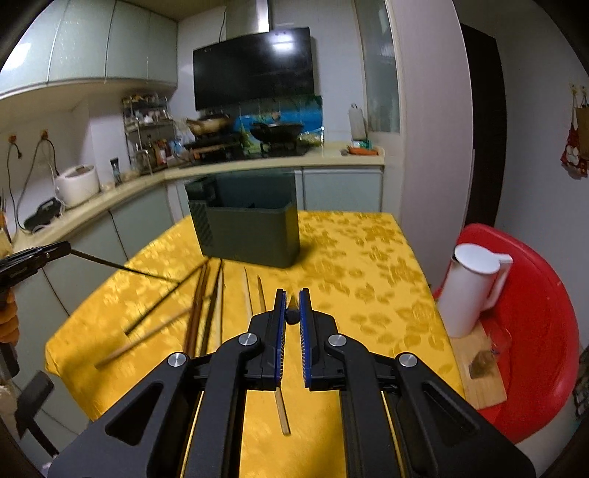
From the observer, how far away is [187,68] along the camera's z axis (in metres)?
1.259

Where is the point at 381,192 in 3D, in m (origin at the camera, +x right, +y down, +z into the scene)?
(0.435, -0.238, 1.027)

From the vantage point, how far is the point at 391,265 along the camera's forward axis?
390 mm

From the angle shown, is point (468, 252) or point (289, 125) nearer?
point (468, 252)

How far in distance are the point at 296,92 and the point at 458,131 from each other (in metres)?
1.010

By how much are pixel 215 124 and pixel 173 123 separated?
636 millimetres

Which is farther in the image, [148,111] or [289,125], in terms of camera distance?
[148,111]

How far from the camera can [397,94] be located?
657 millimetres

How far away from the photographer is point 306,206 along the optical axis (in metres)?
1.120

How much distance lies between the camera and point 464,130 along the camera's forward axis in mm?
588

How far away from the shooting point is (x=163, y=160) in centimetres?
135.4

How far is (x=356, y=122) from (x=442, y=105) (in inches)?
29.94

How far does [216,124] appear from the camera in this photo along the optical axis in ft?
3.811

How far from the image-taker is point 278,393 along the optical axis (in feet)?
0.653

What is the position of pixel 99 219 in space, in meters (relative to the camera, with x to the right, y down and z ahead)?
(-0.822, -0.094, 0.705)

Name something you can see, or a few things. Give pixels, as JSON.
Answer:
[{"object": "black chopstick", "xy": [292, 313]}]

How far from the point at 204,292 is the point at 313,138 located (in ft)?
4.584

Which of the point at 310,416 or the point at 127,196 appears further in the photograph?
the point at 127,196
